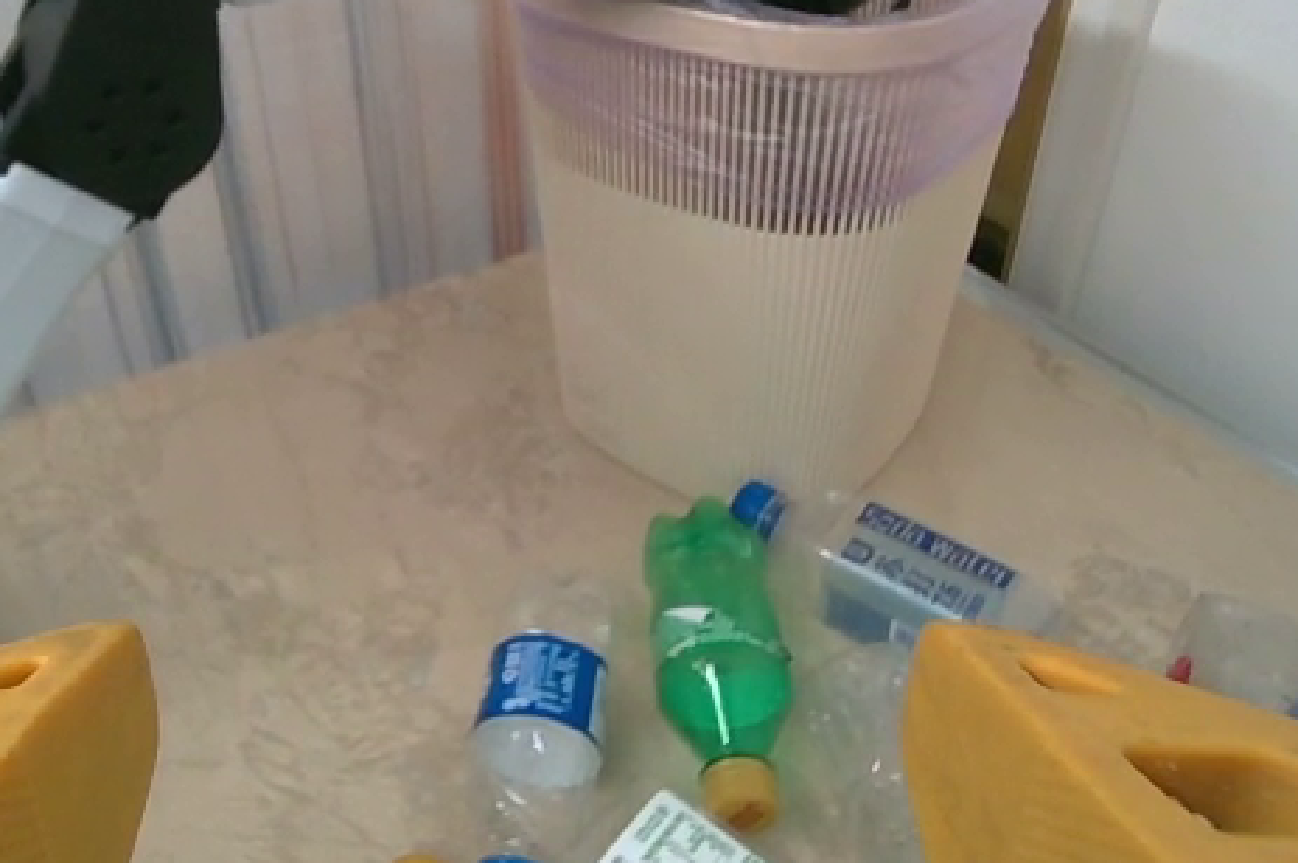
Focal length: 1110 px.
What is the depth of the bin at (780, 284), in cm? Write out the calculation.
True size ≈ 23.2 cm
Edge pixels: (540, 223), (987, 179)
Size in the image = √((987 - 540)² + (223 - 179)²) = 449 px
Depth = focal length × true size / size in the image = 1110 × 23.2 / 449 = 57.4 cm
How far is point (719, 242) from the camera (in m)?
0.530
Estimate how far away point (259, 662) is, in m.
0.561
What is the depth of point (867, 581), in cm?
52.1
